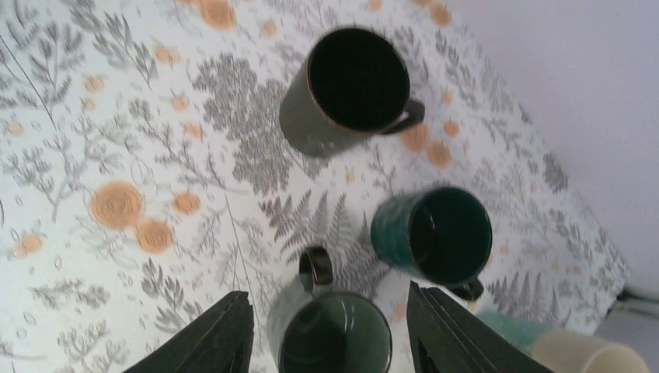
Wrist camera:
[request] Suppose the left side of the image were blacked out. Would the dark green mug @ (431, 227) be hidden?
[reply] no
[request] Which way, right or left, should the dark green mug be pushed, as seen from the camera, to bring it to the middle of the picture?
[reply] left
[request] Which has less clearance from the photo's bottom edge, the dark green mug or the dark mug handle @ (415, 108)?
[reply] the dark green mug
